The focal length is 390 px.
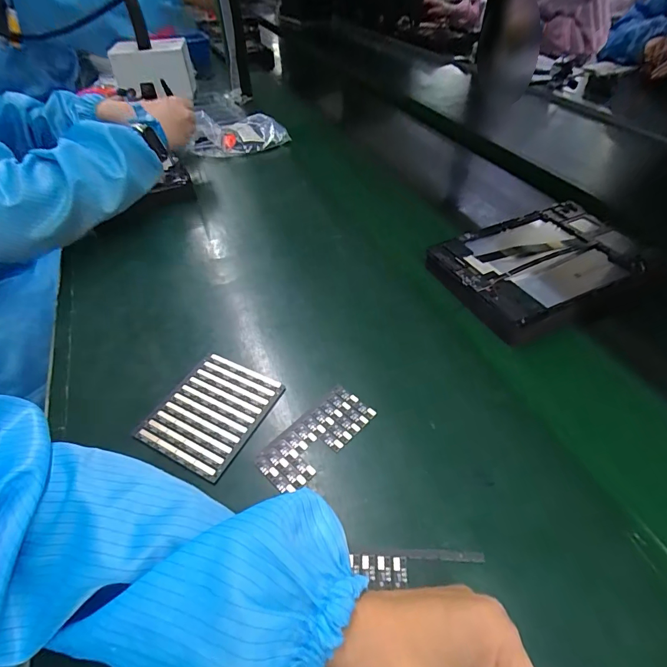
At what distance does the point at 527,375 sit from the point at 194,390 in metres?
0.31

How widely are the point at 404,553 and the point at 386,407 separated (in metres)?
0.12

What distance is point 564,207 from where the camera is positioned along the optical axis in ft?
1.73

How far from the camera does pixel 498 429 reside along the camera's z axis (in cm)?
32.8

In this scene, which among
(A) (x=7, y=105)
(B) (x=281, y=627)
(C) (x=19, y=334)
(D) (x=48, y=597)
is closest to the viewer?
(B) (x=281, y=627)

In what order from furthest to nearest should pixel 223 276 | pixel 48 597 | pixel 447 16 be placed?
pixel 447 16
pixel 223 276
pixel 48 597

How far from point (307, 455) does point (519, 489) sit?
0.16 metres

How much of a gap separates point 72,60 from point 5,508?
1283 mm

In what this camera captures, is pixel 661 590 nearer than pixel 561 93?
Yes

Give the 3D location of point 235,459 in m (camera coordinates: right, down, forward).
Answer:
(-0.077, 0.099, 0.310)

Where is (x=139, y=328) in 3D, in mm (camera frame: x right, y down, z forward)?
(-208, -5, 422)

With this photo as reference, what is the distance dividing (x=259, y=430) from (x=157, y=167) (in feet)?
1.46

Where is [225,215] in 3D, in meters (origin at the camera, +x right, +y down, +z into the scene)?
(-0.159, -0.173, 0.582)

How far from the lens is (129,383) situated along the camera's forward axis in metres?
0.38

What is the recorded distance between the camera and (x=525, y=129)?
112.8 centimetres

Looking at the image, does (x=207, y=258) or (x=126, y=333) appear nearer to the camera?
(x=126, y=333)

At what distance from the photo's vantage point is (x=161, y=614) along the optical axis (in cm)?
17.8

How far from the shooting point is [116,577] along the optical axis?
19.5 cm

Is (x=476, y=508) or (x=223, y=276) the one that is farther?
(x=223, y=276)

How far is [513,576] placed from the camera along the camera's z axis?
0.819ft

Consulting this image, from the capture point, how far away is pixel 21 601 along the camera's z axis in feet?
0.70

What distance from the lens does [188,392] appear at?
356mm

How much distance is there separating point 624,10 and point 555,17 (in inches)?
8.82
